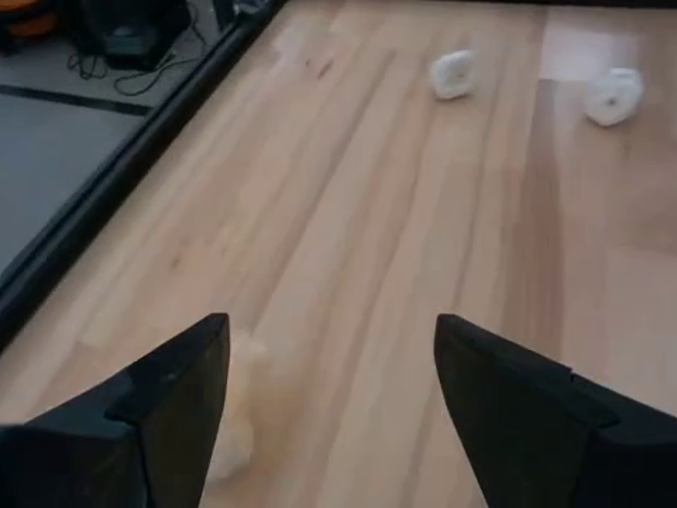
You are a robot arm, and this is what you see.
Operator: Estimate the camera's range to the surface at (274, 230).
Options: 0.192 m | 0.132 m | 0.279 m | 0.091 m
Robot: 0.279 m
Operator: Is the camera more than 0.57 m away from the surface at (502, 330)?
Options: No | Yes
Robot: No
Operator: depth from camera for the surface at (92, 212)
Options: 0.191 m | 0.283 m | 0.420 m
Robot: 0.283 m
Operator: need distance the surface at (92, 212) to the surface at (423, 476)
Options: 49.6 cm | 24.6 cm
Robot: 24.6 cm
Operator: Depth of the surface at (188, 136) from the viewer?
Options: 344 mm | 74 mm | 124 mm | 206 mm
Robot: 344 mm
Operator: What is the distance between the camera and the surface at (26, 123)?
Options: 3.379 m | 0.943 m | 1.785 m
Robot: 1.785 m
